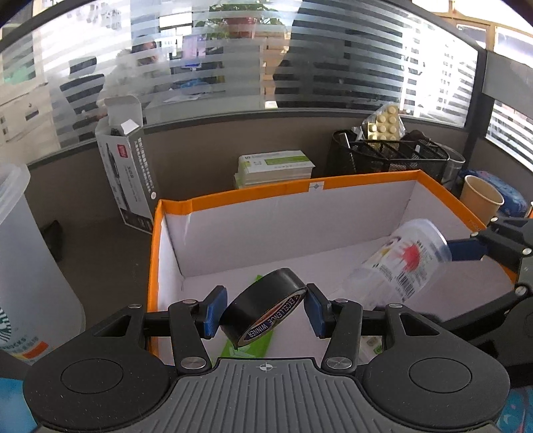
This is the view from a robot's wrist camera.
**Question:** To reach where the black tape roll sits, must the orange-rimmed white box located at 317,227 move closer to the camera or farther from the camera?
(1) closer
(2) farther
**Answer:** 1

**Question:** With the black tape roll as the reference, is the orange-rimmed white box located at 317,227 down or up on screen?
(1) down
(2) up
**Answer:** 2

